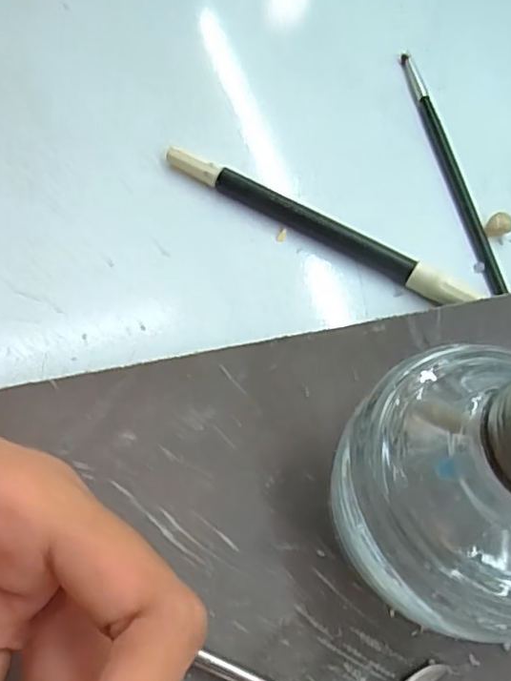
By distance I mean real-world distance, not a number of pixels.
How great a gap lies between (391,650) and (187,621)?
8.1 cm

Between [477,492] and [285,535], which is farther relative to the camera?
[285,535]

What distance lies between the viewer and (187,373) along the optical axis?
189 mm

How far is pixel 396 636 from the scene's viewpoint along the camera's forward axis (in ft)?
0.526

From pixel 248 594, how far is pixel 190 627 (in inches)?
2.41

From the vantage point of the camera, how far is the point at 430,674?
15.5 centimetres

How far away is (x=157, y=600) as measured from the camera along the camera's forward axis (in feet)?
0.344

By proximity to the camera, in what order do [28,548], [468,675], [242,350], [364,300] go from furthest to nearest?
[364,300]
[242,350]
[468,675]
[28,548]

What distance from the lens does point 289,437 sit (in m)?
0.186

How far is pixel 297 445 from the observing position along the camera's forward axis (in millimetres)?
185

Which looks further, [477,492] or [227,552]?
[227,552]

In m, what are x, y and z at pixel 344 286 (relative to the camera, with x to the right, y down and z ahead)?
(0.034, -0.020, 0.217)

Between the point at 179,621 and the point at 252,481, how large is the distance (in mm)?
76

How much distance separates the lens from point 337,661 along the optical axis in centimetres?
15.7

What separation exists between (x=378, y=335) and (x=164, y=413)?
7.7cm

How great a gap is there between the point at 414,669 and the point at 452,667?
11 millimetres

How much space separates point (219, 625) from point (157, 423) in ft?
0.201

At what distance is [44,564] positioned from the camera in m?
0.116

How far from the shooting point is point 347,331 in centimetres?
19.9

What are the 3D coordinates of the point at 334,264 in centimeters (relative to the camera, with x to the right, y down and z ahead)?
(3.0, -2.9, 22.1)

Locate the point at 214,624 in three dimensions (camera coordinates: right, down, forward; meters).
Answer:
(-0.011, 0.078, 0.159)

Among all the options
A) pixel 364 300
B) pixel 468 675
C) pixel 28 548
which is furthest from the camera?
pixel 364 300

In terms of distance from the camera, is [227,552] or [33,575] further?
[227,552]
